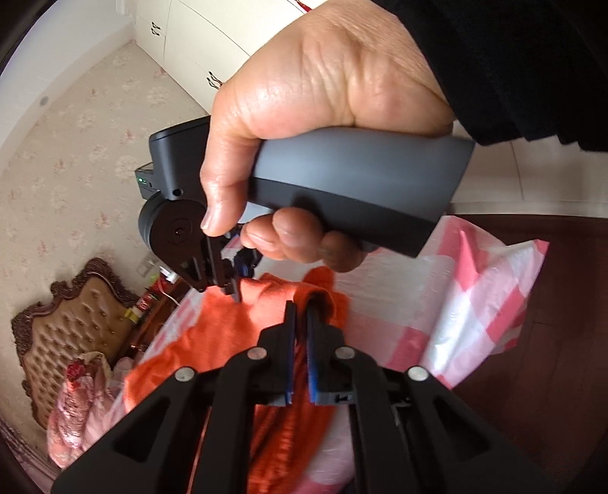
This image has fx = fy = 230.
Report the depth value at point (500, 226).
72.1 cm.
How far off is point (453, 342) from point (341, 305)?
10.0 cm.
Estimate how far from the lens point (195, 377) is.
6.8 cm.
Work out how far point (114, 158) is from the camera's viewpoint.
117.5 cm.
